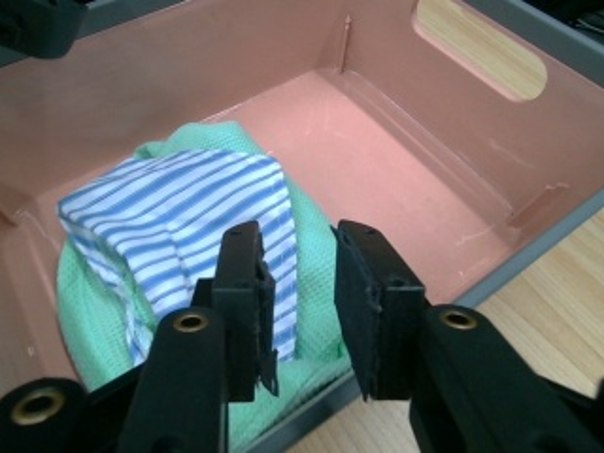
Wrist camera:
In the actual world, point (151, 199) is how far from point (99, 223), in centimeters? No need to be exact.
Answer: Straight line: 3 centimeters.
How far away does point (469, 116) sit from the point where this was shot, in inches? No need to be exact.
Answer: Roughly 9 inches.
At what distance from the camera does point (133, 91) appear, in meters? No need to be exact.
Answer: 0.22 meters.
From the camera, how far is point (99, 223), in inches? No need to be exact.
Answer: Estimated at 7 inches.
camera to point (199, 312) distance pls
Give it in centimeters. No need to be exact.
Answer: Approximately 7 centimeters.
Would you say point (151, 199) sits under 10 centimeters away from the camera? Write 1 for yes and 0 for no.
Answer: 0
